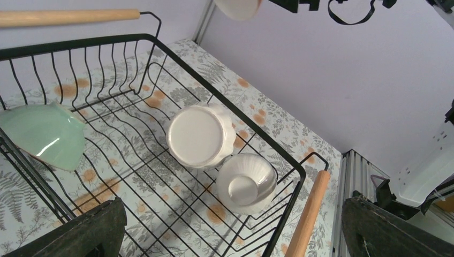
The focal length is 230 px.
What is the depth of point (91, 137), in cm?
44.6
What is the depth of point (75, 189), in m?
0.38
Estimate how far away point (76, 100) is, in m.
0.48
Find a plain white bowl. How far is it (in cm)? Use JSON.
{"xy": [199, 135], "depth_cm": 43.9}
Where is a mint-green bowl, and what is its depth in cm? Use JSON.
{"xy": [46, 134], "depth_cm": 30.4}
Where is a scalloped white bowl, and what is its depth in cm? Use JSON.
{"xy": [247, 182], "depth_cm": 40.1}
